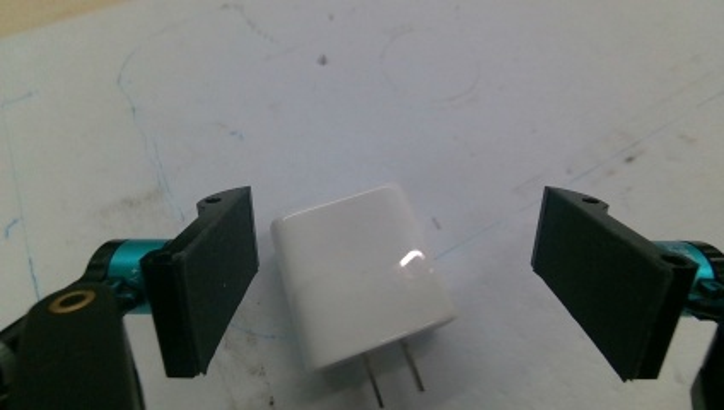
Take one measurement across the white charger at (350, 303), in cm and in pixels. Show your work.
Real size ~ 4.7 cm
Endpoints: (292, 322), (438, 275)
Size in pixels = sqrt((438 - 292)**2 + (322 - 275)**2) = 153 px
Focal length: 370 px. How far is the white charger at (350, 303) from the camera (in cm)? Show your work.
Distance = focal length * real size / size in pixels = 370 * 4.7 / 153 = 11.4 cm
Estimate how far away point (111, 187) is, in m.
0.156
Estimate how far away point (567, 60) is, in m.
0.191
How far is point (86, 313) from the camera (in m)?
0.060
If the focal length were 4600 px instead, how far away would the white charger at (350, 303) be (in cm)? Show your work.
Distance = focal length * real size / size in pixels = 4600 * 4.7 / 153 = 141.3 cm
